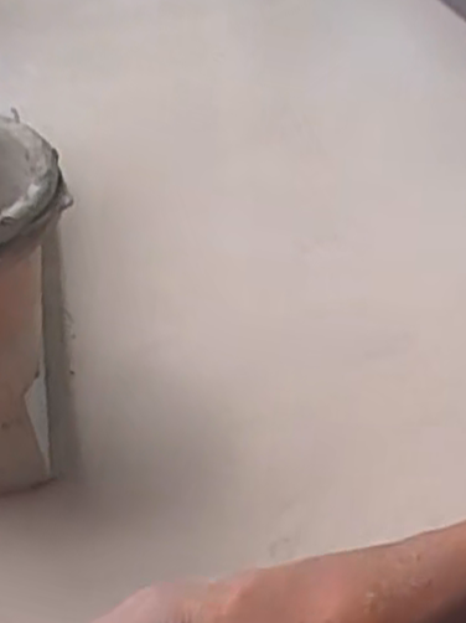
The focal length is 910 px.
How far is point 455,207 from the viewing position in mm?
1092

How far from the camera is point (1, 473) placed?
2.535 ft

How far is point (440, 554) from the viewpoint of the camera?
0.268 meters

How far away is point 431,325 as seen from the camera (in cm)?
100.1

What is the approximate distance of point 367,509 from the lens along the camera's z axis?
0.993 meters

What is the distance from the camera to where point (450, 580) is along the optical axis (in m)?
0.262

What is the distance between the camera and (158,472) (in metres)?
0.949
